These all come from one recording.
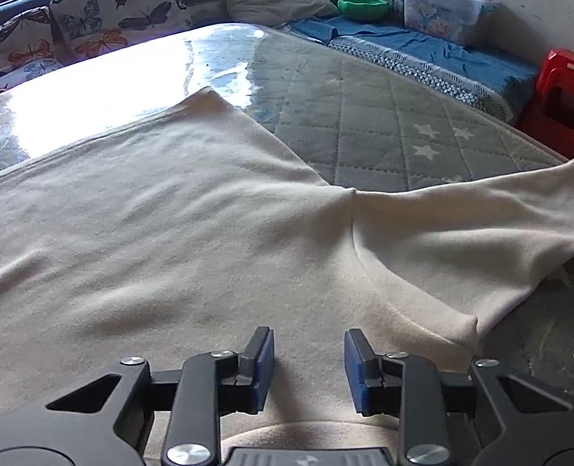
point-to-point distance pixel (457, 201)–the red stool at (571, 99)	65.6 inches.
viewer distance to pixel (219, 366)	3.9 inches.
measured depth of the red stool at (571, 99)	53.5 inches.
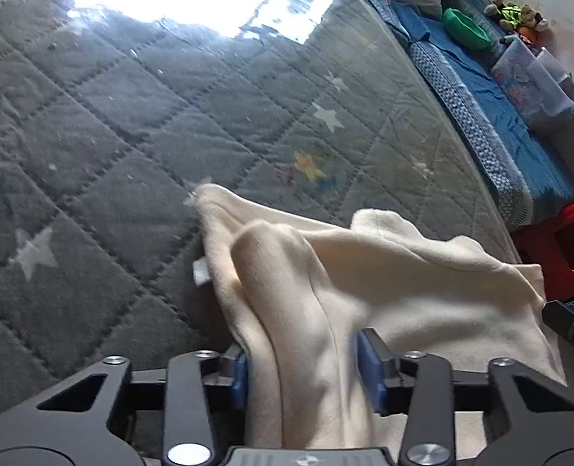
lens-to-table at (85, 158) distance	7.1 inches.
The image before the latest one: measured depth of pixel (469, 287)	7.7 inches.
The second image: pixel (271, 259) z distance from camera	5.9 inches.
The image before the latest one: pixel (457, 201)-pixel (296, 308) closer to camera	Pixel (296, 308).
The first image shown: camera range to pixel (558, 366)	6.4 inches.
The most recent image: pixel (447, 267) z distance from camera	8.1 inches.
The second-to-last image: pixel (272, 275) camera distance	7.9 inches.
